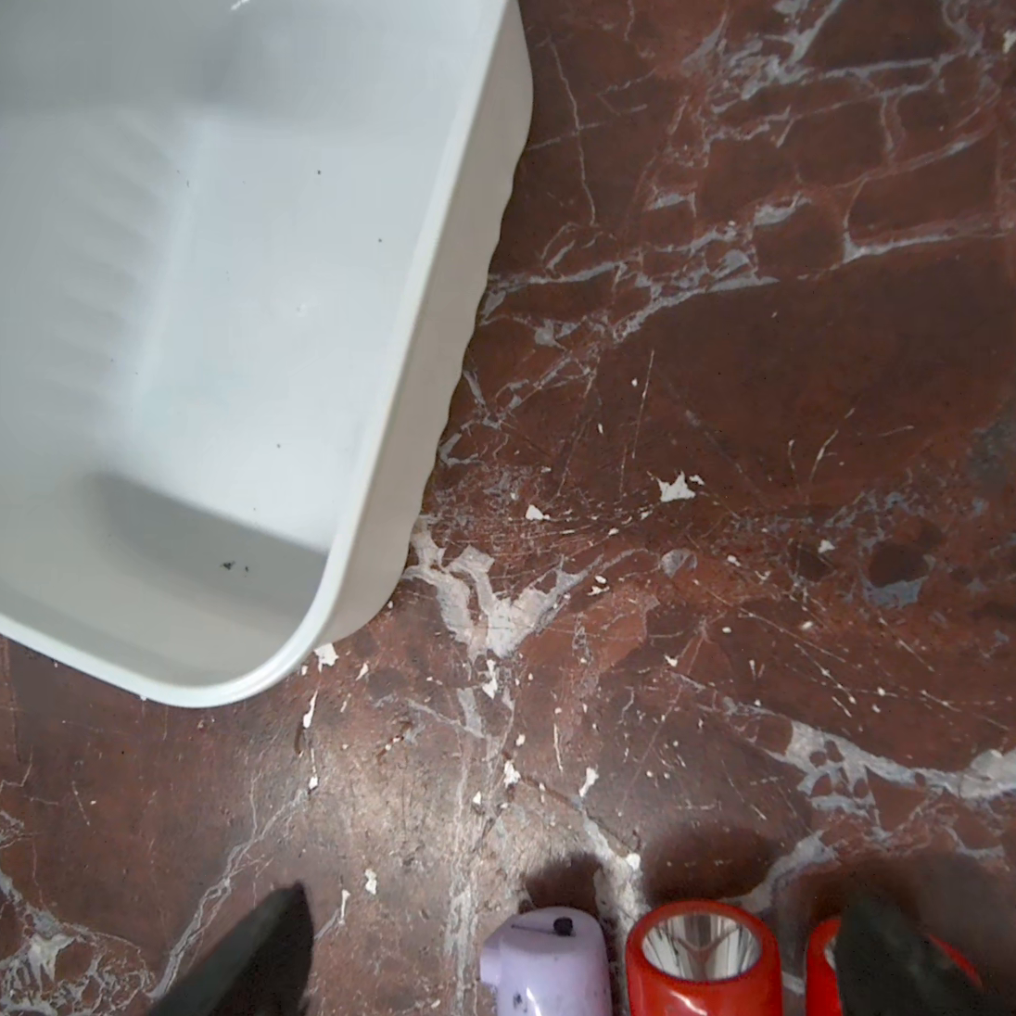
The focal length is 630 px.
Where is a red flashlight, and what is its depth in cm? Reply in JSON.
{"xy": [703, 956], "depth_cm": 19.3}
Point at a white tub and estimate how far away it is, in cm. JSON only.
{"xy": [214, 237], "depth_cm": 24.7}
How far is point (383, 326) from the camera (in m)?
0.234
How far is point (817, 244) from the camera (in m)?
0.208
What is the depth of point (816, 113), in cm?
20.8
